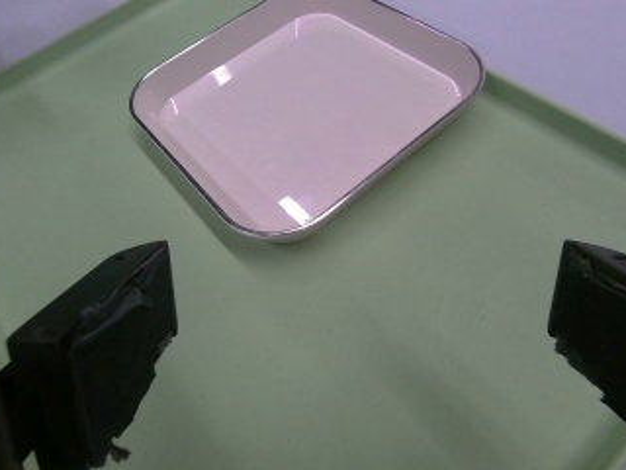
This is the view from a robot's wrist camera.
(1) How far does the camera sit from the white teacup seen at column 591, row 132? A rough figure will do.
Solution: No white teacup in view
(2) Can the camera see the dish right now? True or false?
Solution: True
